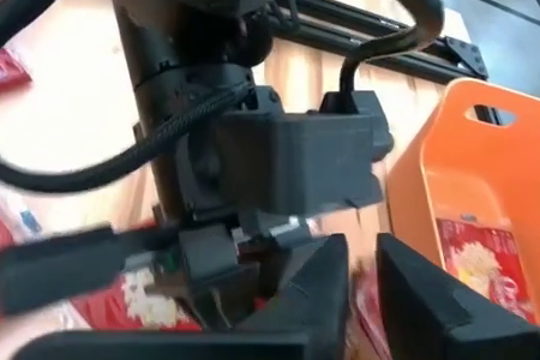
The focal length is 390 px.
From where the fingers are now, what move reaches the red popcorn bag at column 4, row 76? Give all three directions.
[a] 25 cm to the right, 3 cm down and 19 cm forward
[b] 25 cm to the left, 3 cm down and 19 cm forward
[c] 25 cm to the right, 3 cm up and 19 cm forward
[d] 25 cm to the left, 3 cm up and 19 cm forward
Answer:
[d] 25 cm to the left, 3 cm up and 19 cm forward
how far left-right is the orange basket at column 519, row 173 relative to the hand
[a] 20 cm to the right
[b] 20 cm to the left
Answer:
[a] 20 cm to the right
Tell me how to nudge the arm so it's aiming right at the red packet at column 479, row 250.
[a] 14 cm to the right and 15 cm down
[b] 14 cm to the left and 15 cm up
[c] 14 cm to the left and 15 cm down
[d] 14 cm to the right and 15 cm up
Answer:
[a] 14 cm to the right and 15 cm down
what's the forward distance to the orange basket at column 519, row 173 from the fingertips along the gripper's pointing direction
[a] 21 cm
[b] 30 cm
Answer:
[b] 30 cm
Report the distance the red packet at column 479, row 250 lies ahead of the fingertips along the gripper's heading.
[a] 39 cm
[b] 25 cm
Answer:
[b] 25 cm
